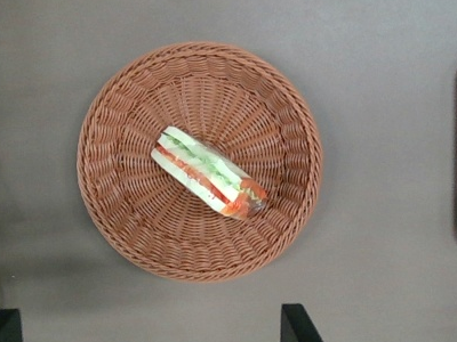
the round reddish-brown wicker basket near (x=215, y=90) width across (m) ... 0.293
the round reddish-brown wicker basket near (x=215, y=90) depth (m) ... 0.561
